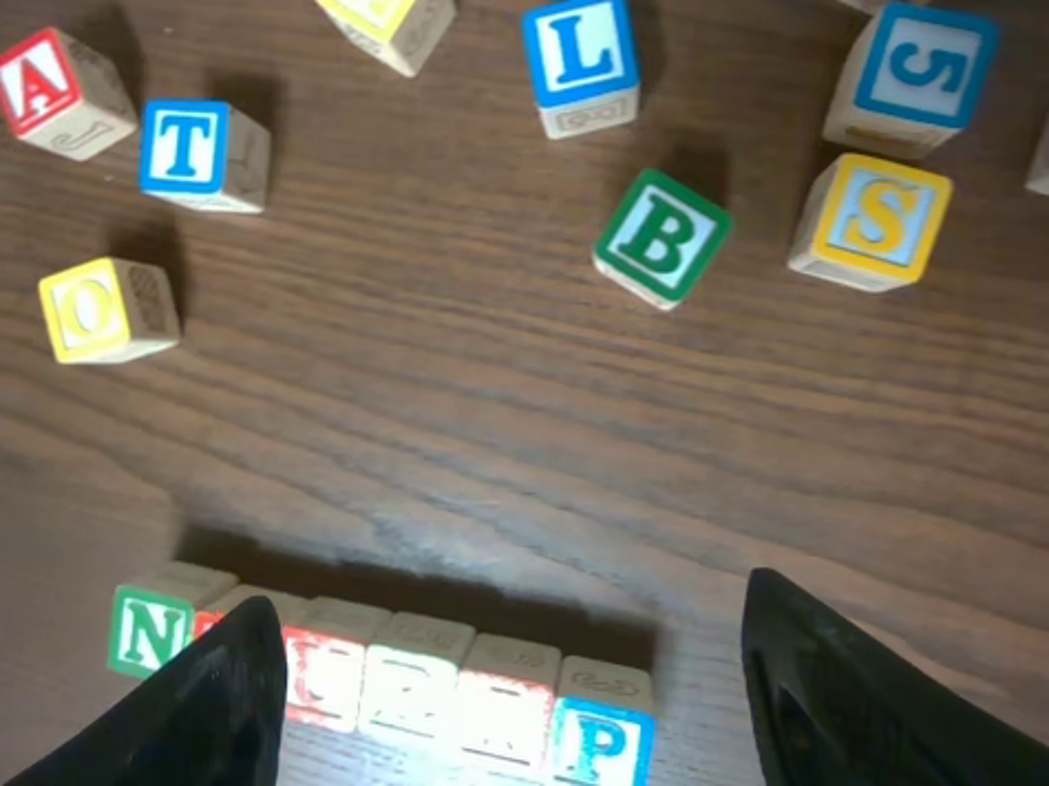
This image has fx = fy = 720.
* **object width the green block at x=668, y=230:** 30 mm
* **the yellow-faced cube at x=109, y=303 distance from the green block at x=668, y=230:** 182 mm
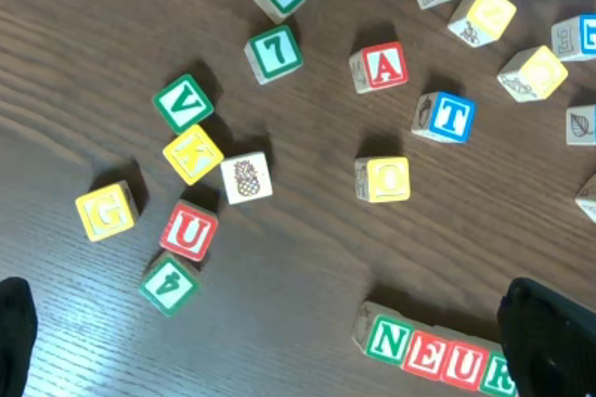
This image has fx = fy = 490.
* **object width the yellow-faced cube at x=192, y=152:** 30 mm
* **the yellow-faced cube at x=192, y=152 distance from the yellow cube at x=106, y=204:** 65 mm
